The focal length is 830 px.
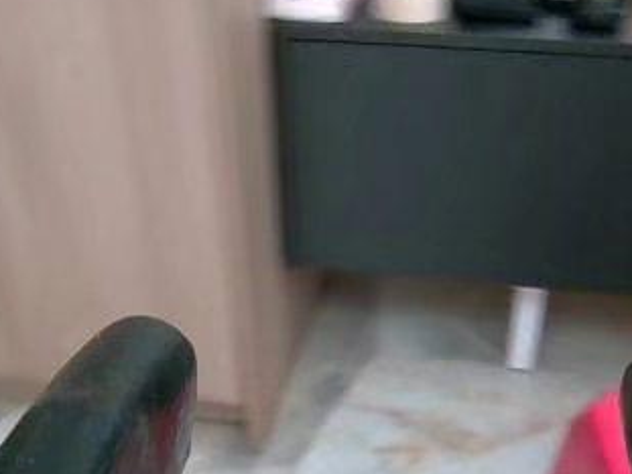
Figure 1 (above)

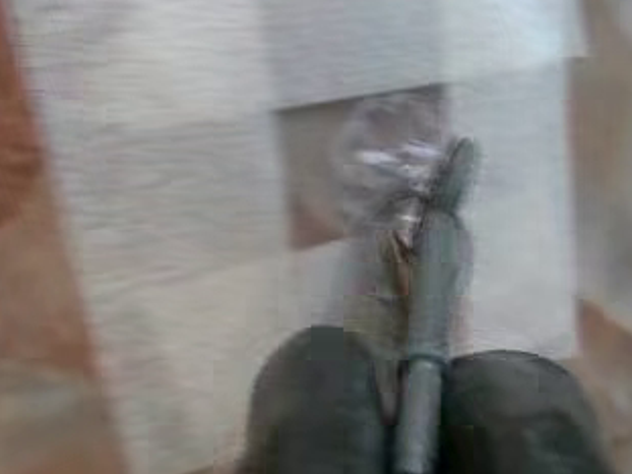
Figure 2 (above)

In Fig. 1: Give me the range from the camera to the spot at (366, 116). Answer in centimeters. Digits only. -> 105.3
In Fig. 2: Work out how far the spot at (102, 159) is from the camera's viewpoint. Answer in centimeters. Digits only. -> 11.7
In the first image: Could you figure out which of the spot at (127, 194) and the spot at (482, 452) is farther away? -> spot at (482, 452)
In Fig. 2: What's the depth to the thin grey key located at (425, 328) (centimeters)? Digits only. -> 11.5
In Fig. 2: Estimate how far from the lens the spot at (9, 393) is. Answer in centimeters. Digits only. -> 11.6
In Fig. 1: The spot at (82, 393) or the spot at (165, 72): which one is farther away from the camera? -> spot at (165, 72)
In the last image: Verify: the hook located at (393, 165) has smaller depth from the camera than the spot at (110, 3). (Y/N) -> N.
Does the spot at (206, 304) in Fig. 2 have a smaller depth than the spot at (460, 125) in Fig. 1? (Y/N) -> Y.
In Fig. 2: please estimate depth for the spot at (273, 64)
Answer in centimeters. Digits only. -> 12.8
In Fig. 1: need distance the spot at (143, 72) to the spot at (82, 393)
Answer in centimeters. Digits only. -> 87.1
